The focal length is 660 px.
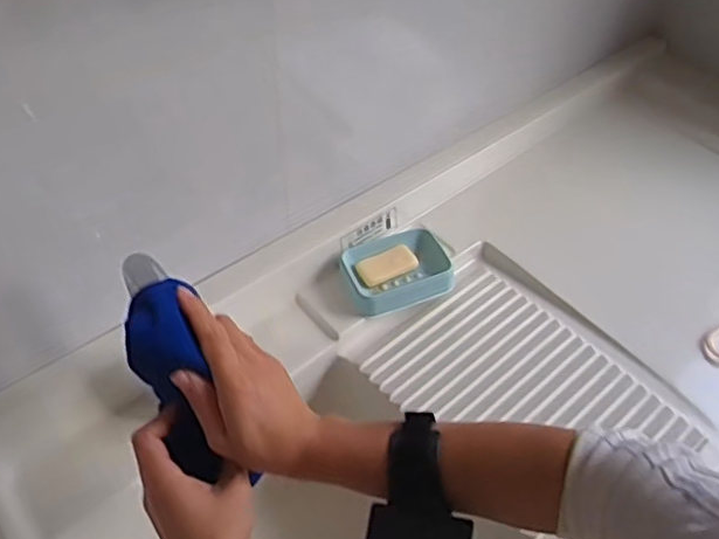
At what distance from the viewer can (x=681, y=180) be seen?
104.6 cm

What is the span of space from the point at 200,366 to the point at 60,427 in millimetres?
287

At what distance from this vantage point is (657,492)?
359 mm

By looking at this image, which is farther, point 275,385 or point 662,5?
point 662,5

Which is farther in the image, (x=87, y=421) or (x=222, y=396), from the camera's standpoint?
(x=87, y=421)

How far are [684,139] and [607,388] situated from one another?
0.47 meters

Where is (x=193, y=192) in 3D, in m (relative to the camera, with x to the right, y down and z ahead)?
(-0.182, -0.086, 0.739)

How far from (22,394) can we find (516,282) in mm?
542

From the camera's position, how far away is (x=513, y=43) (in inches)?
47.06

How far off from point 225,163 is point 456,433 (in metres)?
0.45

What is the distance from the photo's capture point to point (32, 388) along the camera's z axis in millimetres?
650

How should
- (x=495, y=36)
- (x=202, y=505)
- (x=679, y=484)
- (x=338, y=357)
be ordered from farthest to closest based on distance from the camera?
(x=495, y=36)
(x=338, y=357)
(x=202, y=505)
(x=679, y=484)

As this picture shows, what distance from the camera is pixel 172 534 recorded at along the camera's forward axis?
455mm

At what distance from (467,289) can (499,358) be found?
0.10 metres

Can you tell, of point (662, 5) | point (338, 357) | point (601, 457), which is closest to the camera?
point (601, 457)

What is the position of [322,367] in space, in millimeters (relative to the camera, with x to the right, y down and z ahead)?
(-41, 110, 755)

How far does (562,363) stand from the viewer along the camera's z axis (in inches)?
29.94

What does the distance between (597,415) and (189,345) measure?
19.10 inches

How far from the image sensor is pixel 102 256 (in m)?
0.69

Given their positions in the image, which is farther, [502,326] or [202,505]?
[502,326]

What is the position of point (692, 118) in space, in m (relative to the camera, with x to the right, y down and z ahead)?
(0.511, -0.231, 0.968)

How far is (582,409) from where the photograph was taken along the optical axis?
0.75m

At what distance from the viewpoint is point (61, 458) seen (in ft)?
2.17
